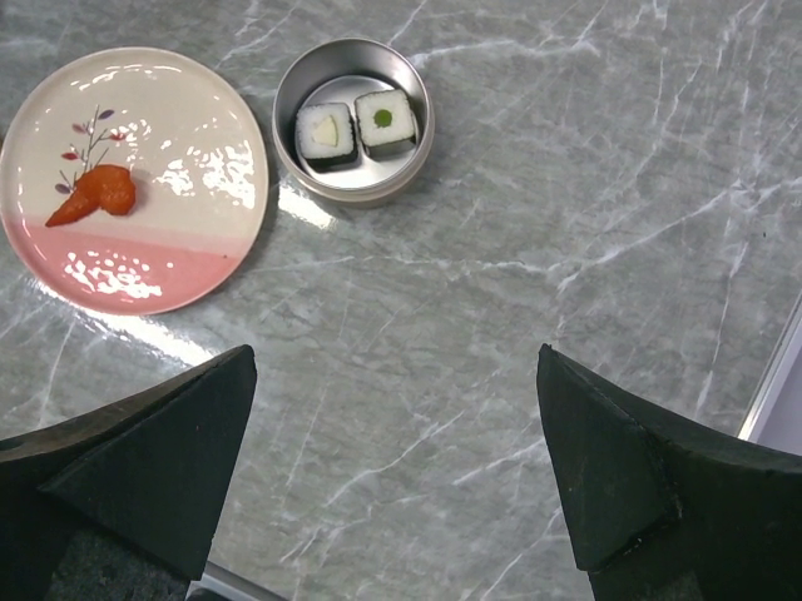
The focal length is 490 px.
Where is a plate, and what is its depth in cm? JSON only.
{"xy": [143, 109], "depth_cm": 38.5}
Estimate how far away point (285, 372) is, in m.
0.390
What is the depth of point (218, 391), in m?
0.122
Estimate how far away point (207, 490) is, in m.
0.116
